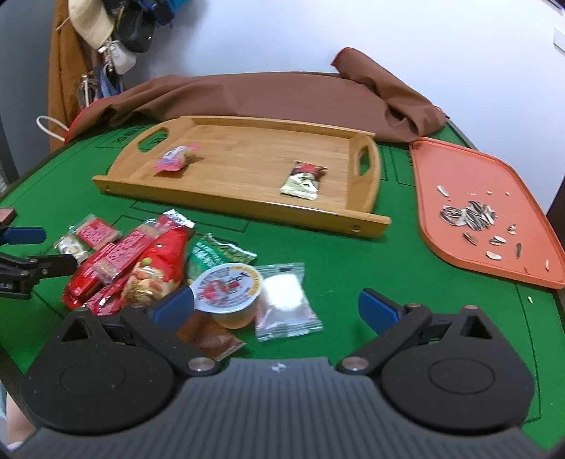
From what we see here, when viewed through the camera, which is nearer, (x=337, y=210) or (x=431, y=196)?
(x=337, y=210)

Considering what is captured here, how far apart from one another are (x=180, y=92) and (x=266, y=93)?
0.189 meters

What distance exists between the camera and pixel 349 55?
1.931 ft

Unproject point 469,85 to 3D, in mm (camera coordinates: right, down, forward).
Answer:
(706, -516, 683)

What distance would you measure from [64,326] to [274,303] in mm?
138

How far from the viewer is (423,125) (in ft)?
1.451

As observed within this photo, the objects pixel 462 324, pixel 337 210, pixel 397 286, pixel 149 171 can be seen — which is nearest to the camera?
pixel 462 324

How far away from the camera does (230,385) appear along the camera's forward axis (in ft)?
0.161

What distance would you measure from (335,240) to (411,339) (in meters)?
0.188

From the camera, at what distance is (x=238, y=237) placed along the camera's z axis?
256 mm

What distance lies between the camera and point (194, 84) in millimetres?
491

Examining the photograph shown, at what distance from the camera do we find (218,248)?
22.1 centimetres

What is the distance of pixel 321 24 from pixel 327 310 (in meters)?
0.956

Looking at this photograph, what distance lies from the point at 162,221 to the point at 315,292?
0.162 m

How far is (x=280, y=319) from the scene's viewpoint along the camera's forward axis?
173 millimetres

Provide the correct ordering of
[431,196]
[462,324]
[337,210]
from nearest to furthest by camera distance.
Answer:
[462,324]
[337,210]
[431,196]

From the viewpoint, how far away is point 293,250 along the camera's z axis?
0.801 ft

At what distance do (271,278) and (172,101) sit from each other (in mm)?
499

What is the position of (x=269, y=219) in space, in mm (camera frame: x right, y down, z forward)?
(-9, -5, 270)

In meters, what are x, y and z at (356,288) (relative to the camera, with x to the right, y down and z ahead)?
(0.065, 0.053, 0.211)

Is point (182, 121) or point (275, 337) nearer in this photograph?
point (275, 337)

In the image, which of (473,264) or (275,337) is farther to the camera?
(473,264)

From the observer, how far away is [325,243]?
25.1 cm
